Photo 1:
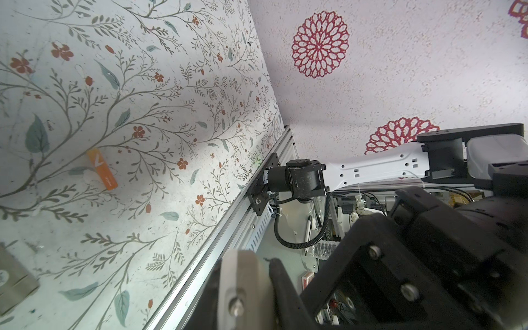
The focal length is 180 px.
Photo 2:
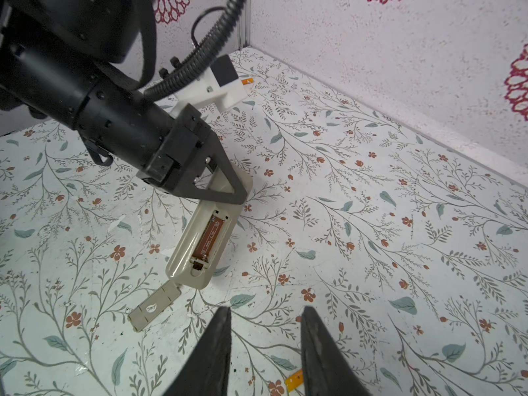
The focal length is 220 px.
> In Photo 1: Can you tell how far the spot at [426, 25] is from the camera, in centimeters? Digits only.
47.1
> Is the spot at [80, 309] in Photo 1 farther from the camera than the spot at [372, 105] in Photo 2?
no
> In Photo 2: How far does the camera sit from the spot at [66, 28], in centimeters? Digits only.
13.2
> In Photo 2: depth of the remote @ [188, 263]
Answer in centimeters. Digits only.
22.5
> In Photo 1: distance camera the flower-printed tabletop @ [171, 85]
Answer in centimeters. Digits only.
28.8
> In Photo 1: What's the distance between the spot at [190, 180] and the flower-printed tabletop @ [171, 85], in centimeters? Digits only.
14.2
